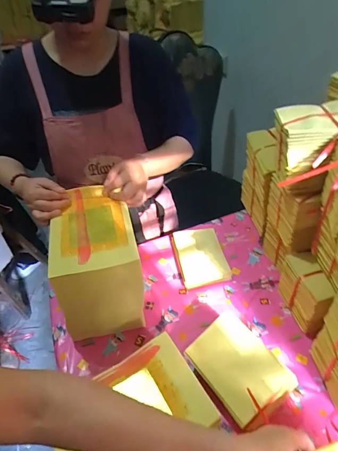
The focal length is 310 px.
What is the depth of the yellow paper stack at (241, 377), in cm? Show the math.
Edges: (205, 330), (273, 408)
Real size ≈ 18.6 cm
Size in the image = sqrt((273 - 205)^2 + (408 - 330)^2) = 103 px
Depth = focal length * real size / size in the image = 310 * 18.6 / 103 = 56.0 cm
